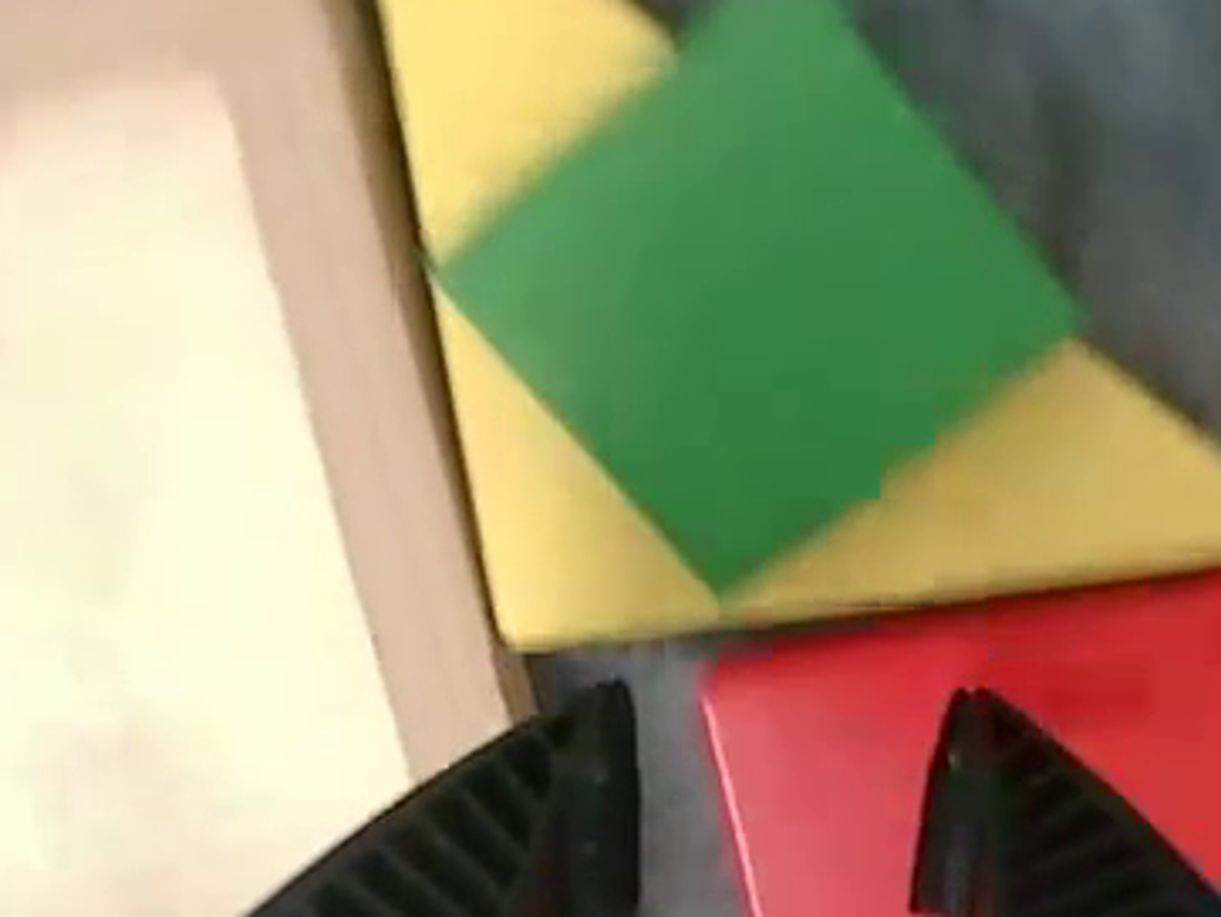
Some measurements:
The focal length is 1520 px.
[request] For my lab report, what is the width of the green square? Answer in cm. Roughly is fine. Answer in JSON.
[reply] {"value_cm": 4}
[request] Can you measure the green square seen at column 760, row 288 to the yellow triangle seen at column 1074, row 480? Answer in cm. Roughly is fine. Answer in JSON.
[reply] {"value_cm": 3}
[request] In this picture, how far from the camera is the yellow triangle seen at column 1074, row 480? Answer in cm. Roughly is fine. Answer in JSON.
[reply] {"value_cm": 13}
